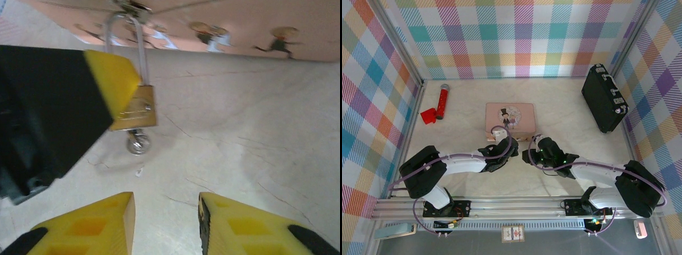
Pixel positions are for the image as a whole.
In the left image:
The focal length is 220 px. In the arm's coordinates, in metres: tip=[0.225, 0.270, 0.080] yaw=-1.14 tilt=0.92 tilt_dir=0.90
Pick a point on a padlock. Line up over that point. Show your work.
Padlock: at (138, 109)
Spot straight below the gripper: (219, 199)
Offset right in the picture ≈ -0.028 m
Offset up in the picture ≈ 0.054 m
Picture right, in the arm's axes = (cos(yaw), sin(yaw)) = (cos(-1.14), sin(-1.14)) = (0.418, -0.909)
Picture up, in the arm's axes = (-sin(yaw), cos(yaw)) = (0.909, 0.418)
Move = offset right * picture right + offset up * picture up = -0.028 * (0.418, -0.909) + 0.054 * (0.909, 0.418) = (0.037, 0.048) m
Target = tip + move = (0.225, 0.270) + (0.037, 0.048) = (0.262, 0.318) m
Distance to move = sqrt(0.037^2 + 0.048^2) = 0.061 m
Lined up already (within 0.02 m)? 0.061 >= 0.02, so no
